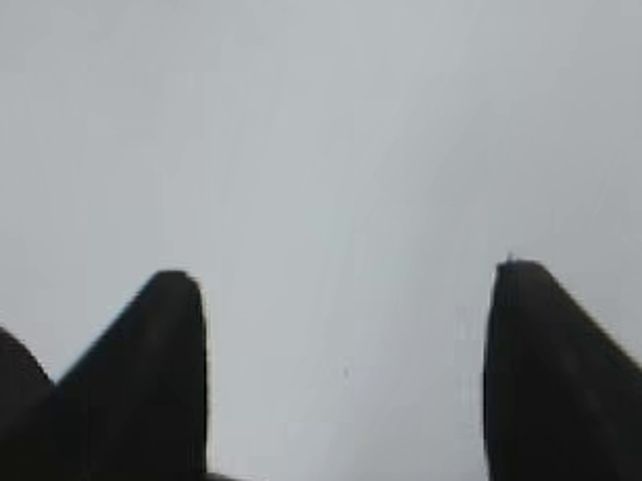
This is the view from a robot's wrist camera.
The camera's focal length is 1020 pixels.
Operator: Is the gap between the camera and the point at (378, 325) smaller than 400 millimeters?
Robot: yep
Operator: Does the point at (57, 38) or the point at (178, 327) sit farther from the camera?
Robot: the point at (57, 38)
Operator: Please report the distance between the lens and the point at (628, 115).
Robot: 346 millimeters
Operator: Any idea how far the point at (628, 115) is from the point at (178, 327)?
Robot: 276 millimeters
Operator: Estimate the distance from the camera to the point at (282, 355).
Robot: 325 millimeters
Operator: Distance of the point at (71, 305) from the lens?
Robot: 334 millimeters
